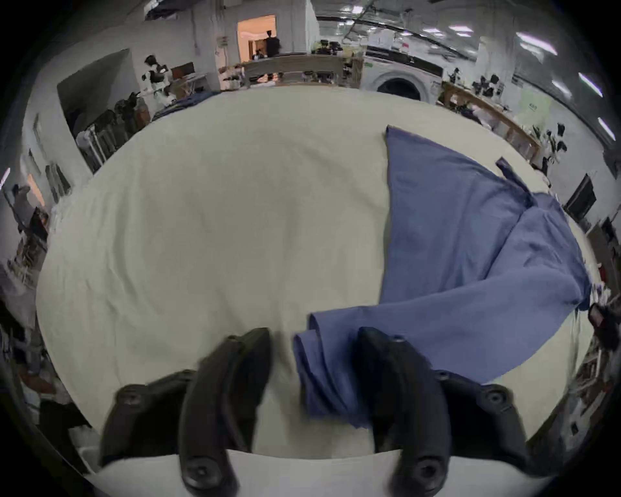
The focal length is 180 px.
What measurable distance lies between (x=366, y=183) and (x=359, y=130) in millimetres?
155

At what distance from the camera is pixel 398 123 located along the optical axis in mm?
307

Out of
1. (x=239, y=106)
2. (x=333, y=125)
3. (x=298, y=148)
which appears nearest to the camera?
(x=298, y=148)

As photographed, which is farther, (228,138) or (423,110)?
(423,110)

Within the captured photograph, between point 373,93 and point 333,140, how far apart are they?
593mm

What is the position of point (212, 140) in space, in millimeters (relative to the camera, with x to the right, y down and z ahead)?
(-166, -182, 246)

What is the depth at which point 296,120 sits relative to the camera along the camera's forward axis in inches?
10.99

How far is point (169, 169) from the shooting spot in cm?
20.6

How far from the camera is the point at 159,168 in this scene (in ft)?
0.70

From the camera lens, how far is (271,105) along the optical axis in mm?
358

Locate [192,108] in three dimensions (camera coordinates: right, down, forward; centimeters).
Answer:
(-45.0, -53.5, 46.8)

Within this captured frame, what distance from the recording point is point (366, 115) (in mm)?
321

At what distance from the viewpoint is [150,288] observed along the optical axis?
0.12 metres

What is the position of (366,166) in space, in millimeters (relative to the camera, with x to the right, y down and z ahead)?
(64, -95, 193)

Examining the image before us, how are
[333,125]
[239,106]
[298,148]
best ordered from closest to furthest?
[298,148] < [333,125] < [239,106]

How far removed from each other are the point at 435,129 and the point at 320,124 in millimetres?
310

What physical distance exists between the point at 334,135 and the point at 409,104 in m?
0.56

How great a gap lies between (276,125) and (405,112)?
1.301ft

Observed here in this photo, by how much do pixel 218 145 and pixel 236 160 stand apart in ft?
0.24

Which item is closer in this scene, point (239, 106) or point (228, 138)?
point (228, 138)

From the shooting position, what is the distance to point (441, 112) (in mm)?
509

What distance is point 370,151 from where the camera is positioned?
0.22 metres
